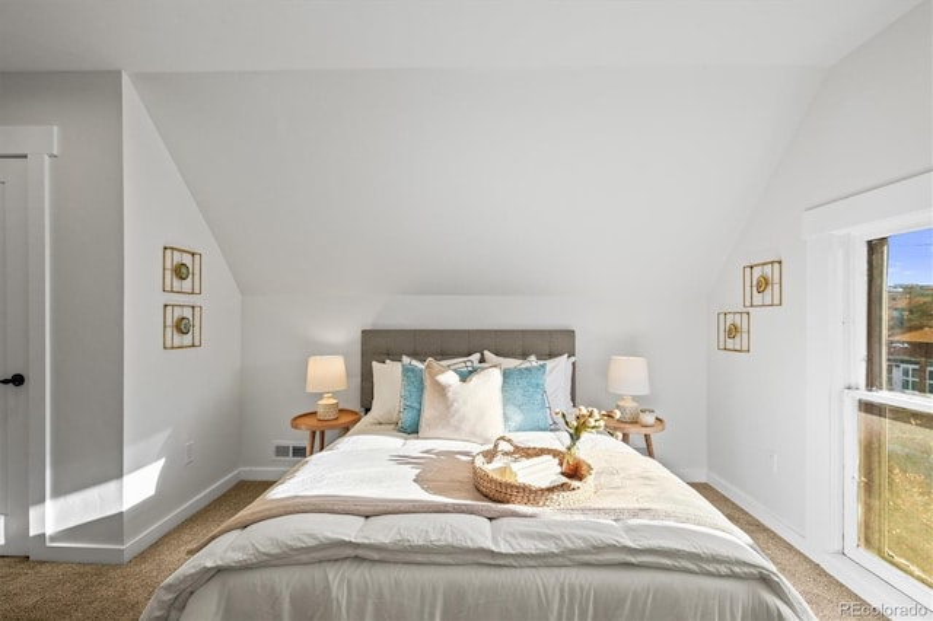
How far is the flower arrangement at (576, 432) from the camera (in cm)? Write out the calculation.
Edges: (580, 405), (580, 480)
True span ~ 33.0 cm
Apparent span = 480 - 405 = 75 px
Focal length ~ 470 px
Depth = focal length * true span / apparent span = 470 * 33.0 / 75 = 206.8 cm
